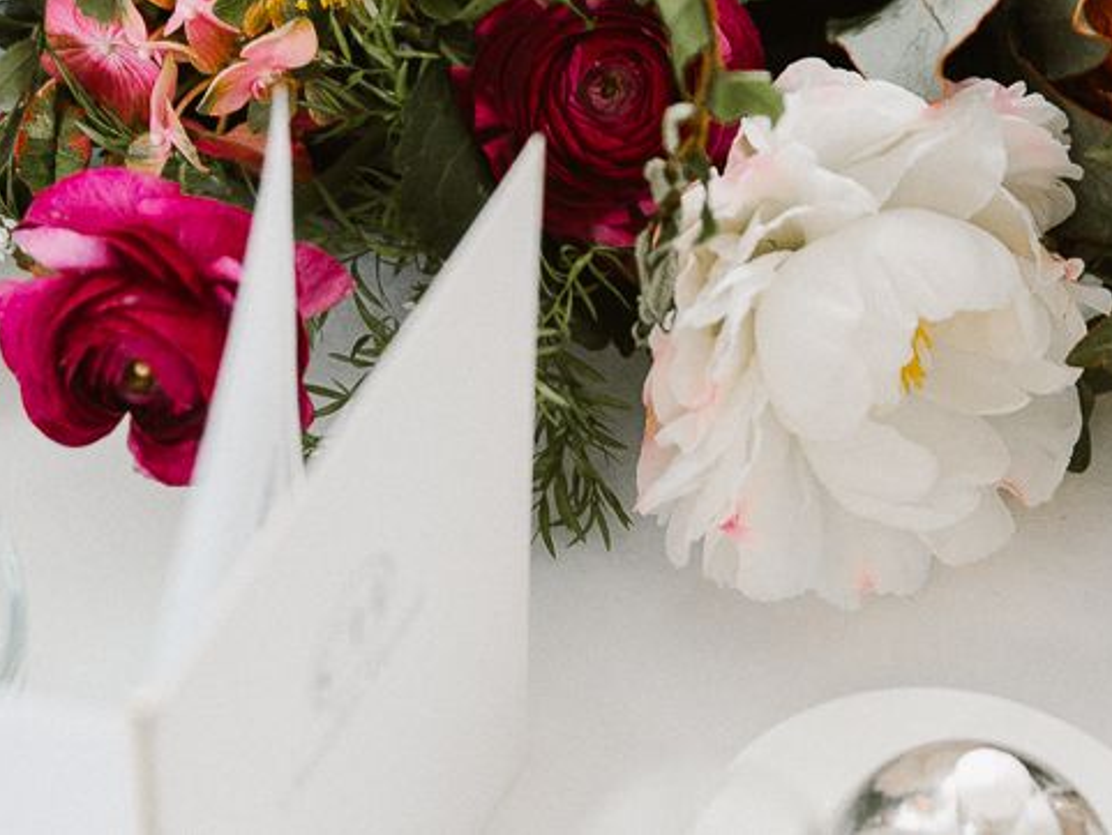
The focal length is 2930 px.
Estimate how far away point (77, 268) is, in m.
0.64
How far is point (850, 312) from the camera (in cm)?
64.4
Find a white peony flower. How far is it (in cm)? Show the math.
Position in the image: (866, 342)
Edge pixels: (764, 596), (972, 84)
Span in pixels = sqrt((972 - 764)^2 + (596 - 84)^2) = 553 px
True span ≈ 12.6 cm
Distance = focal length * true span / span in pixels = 2930 * 12.6 / 553 = 66.8 cm
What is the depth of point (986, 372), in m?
0.69
